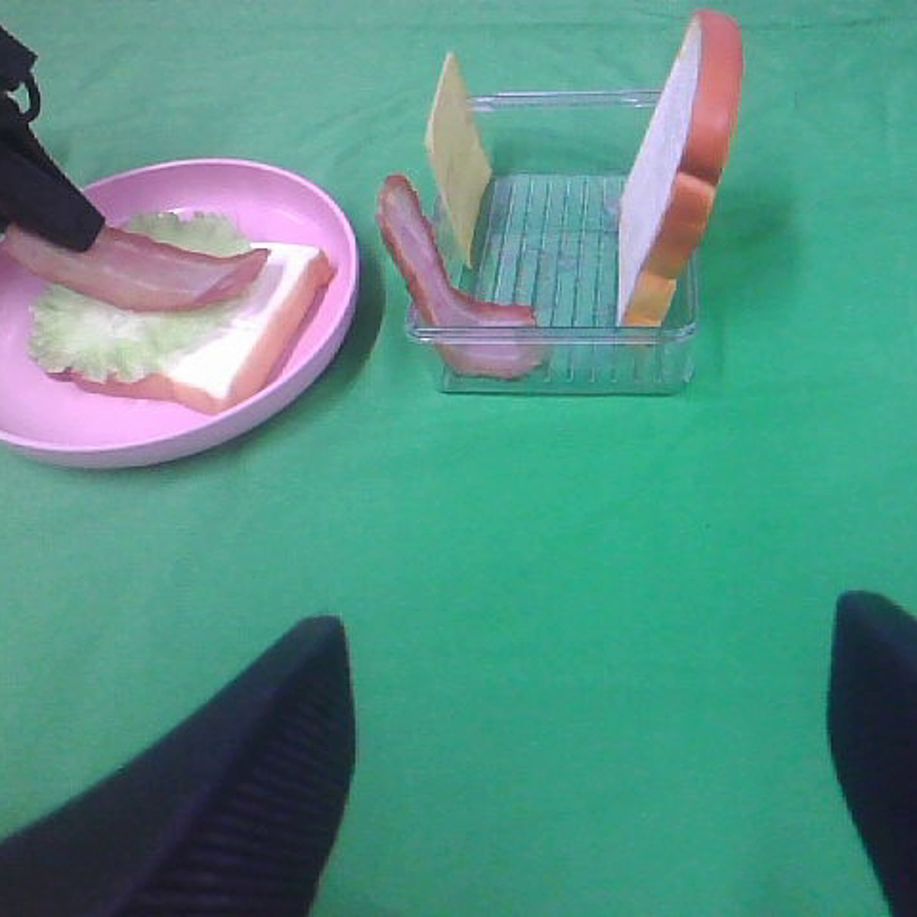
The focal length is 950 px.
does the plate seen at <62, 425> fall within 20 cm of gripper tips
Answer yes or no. No.
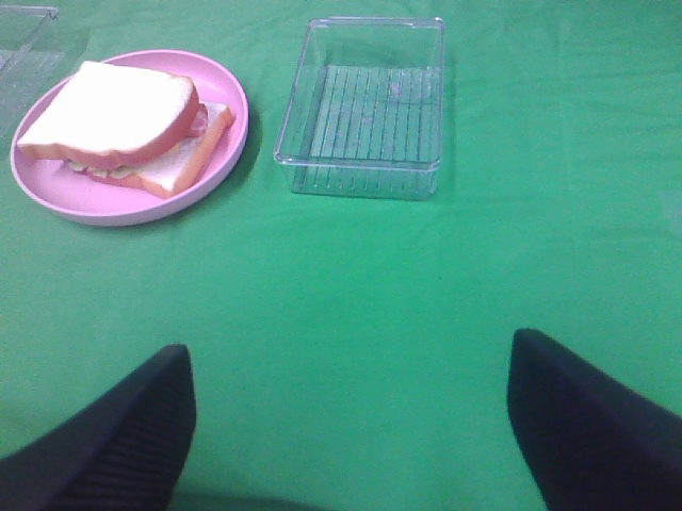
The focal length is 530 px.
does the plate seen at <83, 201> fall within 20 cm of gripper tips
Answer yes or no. No.
